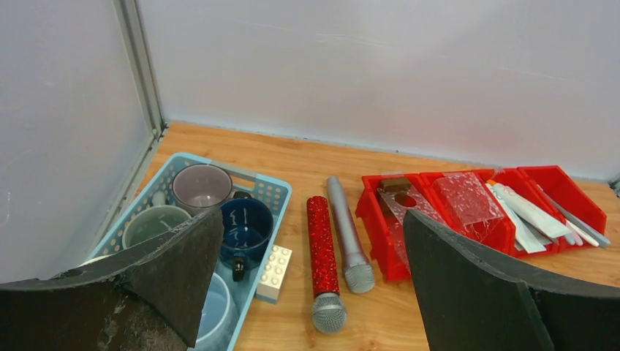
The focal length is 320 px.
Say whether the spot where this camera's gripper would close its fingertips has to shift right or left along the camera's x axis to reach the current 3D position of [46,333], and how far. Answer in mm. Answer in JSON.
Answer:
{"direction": "left", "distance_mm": 46}

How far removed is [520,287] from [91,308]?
3.44 inches

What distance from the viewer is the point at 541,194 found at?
2.055ft

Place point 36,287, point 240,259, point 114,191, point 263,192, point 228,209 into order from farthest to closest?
point 114,191
point 263,192
point 228,209
point 240,259
point 36,287

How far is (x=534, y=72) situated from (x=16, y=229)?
0.88 metres

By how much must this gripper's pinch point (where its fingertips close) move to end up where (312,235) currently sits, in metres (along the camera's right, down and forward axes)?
(-0.004, 0.078, 0.381)

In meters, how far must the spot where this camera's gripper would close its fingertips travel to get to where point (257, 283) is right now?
0.32

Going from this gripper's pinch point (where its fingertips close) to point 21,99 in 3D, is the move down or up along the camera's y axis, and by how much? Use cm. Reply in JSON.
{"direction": "up", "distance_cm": 10.9}

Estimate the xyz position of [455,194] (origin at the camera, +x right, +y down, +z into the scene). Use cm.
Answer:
(25.0, 2.9, 56.1)

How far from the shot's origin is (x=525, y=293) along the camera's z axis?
0.212 ft

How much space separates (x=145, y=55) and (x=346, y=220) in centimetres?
48.6

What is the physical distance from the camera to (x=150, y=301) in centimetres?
8.4

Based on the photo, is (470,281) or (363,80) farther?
(363,80)

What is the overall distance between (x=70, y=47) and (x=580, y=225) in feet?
3.08

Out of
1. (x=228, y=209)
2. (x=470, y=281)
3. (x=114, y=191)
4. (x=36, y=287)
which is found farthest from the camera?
(x=114, y=191)

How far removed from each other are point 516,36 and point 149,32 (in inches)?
26.64

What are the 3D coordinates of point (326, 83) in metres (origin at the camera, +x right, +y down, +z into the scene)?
(0.022, -0.195, 0.651)

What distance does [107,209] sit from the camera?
56.0cm

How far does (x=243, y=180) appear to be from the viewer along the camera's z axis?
580mm

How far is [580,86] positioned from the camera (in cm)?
65.3

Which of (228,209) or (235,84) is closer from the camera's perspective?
(228,209)

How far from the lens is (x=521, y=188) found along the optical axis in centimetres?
65.1

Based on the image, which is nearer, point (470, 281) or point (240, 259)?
point (470, 281)

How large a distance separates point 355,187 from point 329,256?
0.662ft

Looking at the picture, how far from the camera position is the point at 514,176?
66.1cm

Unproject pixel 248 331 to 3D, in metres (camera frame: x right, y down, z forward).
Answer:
(-0.094, 0.215, 0.442)

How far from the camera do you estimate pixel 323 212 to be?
0.56 m
